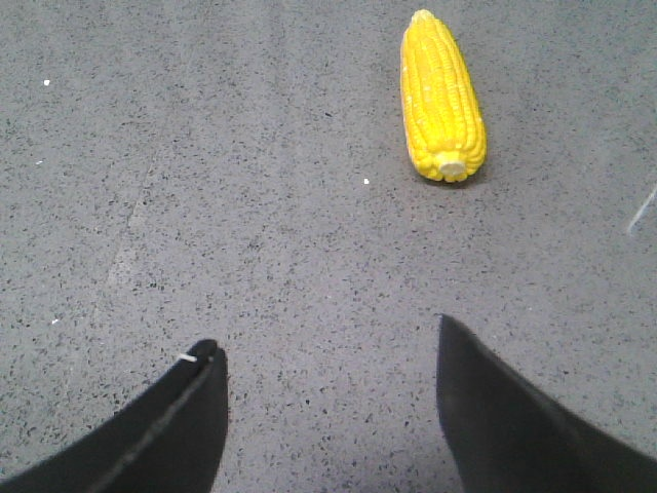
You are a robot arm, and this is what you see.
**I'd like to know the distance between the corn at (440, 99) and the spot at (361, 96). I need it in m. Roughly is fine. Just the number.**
0.09

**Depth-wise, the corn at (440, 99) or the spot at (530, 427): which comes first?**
spot at (530, 427)

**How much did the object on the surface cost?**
I can't tell its price from a photo.

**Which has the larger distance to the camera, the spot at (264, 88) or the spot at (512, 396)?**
spot at (264, 88)

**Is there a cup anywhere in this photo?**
No, there is no cup in view.

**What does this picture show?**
A yellow ear of corn, possibly a toy, lies on a speckled dark grey surface, with two blurry dark gripper fingers at the bottom edge.

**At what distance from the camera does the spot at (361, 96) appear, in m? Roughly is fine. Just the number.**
0.41

